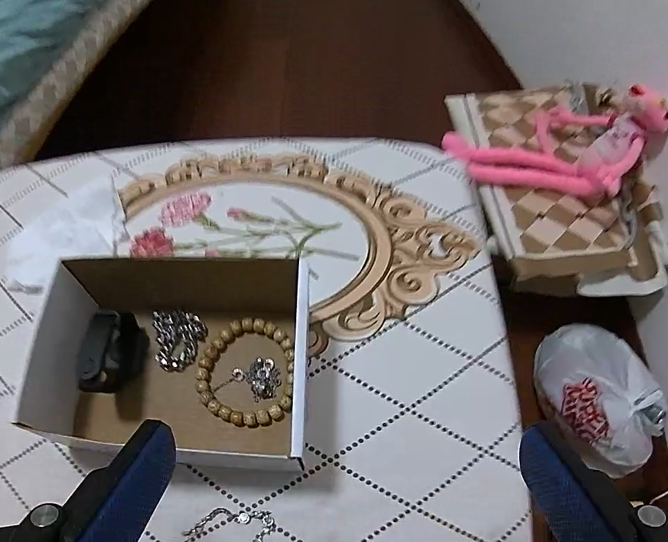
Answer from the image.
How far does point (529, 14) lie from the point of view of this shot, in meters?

1.017m

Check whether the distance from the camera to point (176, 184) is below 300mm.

no

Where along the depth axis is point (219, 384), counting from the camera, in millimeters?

278mm

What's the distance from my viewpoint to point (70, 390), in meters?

0.253m

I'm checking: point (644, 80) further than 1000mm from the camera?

no

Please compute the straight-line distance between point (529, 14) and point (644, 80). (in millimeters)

563mm

